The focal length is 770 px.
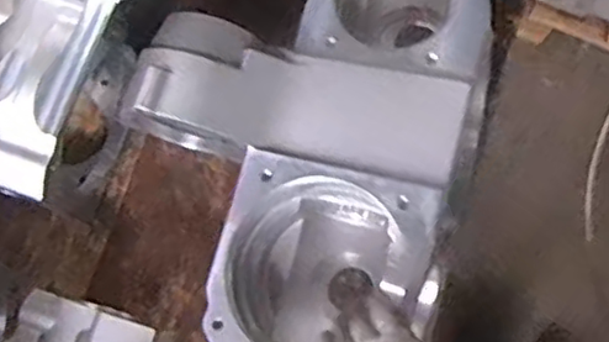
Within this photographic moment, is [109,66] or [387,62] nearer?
[387,62]

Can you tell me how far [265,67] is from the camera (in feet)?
2.369

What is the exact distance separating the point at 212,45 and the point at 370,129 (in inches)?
6.55

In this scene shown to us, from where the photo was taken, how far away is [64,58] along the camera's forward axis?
69.7 cm

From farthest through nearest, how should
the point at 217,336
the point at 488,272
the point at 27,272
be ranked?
the point at 488,272
the point at 27,272
the point at 217,336

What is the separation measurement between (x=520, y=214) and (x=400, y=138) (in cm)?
82.9

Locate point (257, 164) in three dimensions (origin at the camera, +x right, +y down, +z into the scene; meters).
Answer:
(-0.043, -0.006, 0.707)

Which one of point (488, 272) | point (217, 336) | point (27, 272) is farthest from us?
point (488, 272)

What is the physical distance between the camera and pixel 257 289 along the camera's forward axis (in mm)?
725

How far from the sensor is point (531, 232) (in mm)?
1459

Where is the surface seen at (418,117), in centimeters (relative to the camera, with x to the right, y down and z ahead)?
(10.4, -4.8, 70.3)

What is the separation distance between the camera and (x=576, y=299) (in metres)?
1.443

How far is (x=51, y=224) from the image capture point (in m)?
0.864

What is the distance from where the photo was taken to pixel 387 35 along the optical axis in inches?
32.31

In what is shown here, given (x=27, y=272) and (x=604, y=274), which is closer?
(x=27, y=272)

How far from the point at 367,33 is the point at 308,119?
15.4 cm

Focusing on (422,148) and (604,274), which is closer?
(422,148)

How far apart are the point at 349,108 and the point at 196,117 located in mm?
142

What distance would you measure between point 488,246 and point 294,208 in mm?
792

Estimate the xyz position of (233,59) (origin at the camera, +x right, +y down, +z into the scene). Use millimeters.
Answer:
(-66, -104, 718)

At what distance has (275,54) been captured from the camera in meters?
0.729

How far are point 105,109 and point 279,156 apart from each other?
9.67 inches

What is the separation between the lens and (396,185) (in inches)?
26.42
